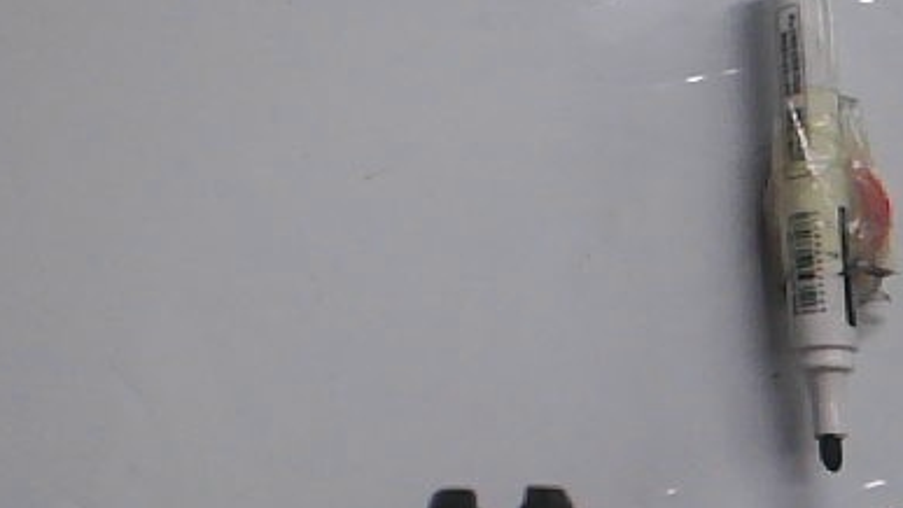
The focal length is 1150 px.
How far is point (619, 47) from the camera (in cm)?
30.3
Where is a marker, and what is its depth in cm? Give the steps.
Pixel: (810, 203)
Opposite edges: (770, 188), (854, 186)
Apparent span = √((854 - 770)² + (188 - 186)²) = 84 px
True span ≈ 1.9 cm
Depth = focal length × true span / apparent span = 1150 × 1.9 / 84 = 26.0 cm
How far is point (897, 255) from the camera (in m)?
0.28
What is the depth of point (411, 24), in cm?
30.9
